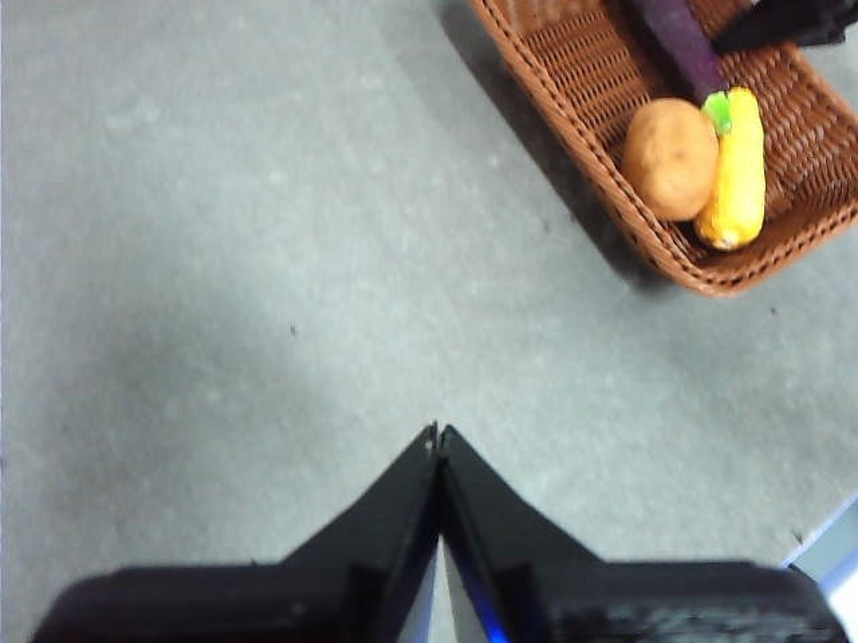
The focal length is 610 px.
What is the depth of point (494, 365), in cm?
36.8
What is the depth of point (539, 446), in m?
0.35
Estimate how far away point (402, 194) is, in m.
0.41
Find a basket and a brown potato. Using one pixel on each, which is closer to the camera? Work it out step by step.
Basket: at (577, 54), depth: about 45.1 cm
Brown potato: at (672, 139), depth: about 37.2 cm
Depths: 37.2 < 45.1
Answer: brown potato
